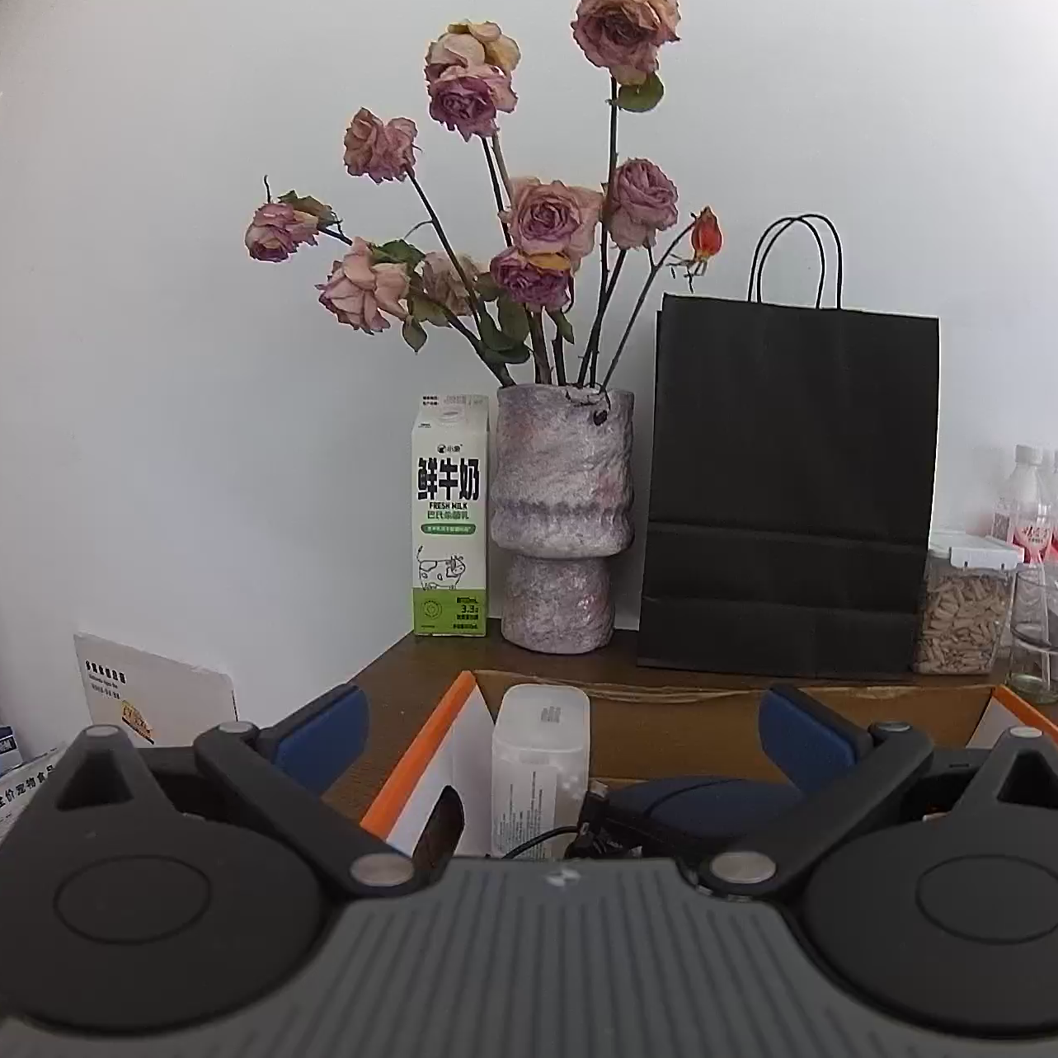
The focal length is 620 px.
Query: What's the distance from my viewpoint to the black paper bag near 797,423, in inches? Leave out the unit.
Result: 19.6
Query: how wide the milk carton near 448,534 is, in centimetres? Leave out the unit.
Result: 7.2
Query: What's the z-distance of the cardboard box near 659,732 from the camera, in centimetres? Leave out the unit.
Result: 33.7
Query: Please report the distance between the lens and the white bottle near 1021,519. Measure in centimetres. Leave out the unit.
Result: 51.4
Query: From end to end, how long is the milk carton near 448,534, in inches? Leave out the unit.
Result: 9.3
